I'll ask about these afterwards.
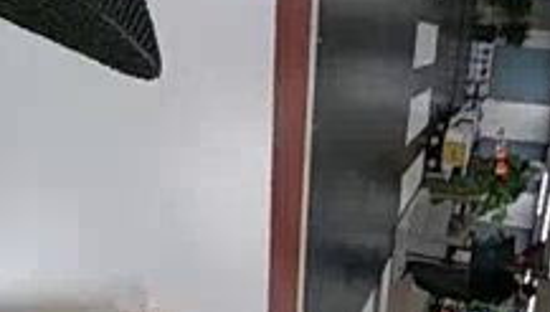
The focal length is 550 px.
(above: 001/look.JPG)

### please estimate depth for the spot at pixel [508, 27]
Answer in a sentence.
From where the picture was taken, the spot at pixel [508, 27] is about 13.40m away.

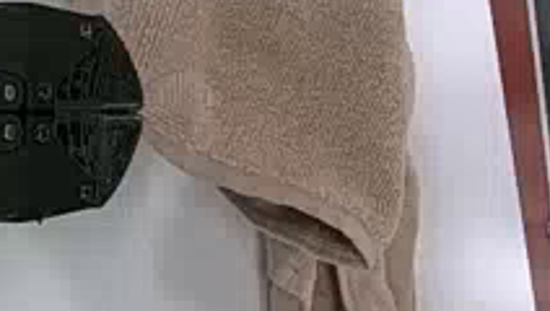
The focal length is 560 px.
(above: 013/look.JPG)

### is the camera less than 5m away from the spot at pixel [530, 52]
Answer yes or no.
yes

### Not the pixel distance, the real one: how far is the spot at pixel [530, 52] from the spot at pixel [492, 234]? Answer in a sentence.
The actual distance between the spot at pixel [530, 52] and the spot at pixel [492, 234] is close to 2.66m.

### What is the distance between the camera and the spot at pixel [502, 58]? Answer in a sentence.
Seen from the camera, the spot at pixel [502, 58] lies at a depth of 2.61m.

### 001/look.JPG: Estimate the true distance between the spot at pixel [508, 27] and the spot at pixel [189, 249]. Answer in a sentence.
Measured in 3D, the distance from the spot at pixel [508, 27] to the spot at pixel [189, 249] is 14.59m.

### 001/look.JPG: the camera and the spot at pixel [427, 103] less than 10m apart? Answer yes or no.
yes

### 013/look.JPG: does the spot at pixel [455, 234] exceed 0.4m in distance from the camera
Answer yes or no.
yes

